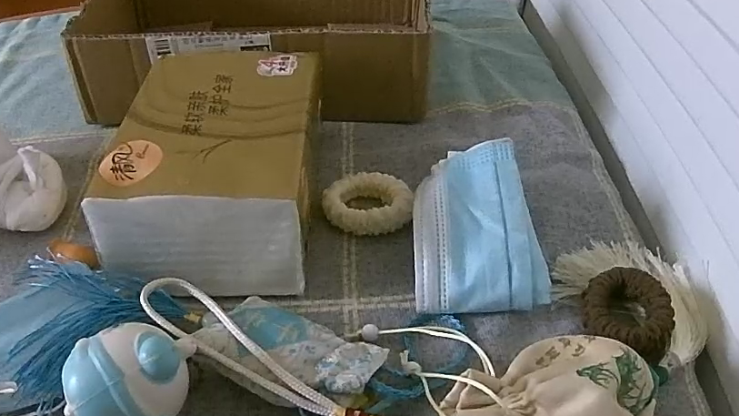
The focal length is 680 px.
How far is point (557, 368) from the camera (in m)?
0.247
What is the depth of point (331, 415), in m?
0.249
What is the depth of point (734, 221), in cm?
28.8
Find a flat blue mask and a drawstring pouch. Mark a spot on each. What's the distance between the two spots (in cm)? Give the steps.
Flat blue mask: pixel (479, 228), depth ≈ 30.7 cm
Drawstring pouch: pixel (552, 396), depth ≈ 23.4 cm
Offset across the image ≈ 6.6 cm
Depth offset = 30.7 − 23.4 = 7.3 cm
Distance = √(offset across the image² + depth offset²) = √(6.6² + 7.3²) = 9.8 cm
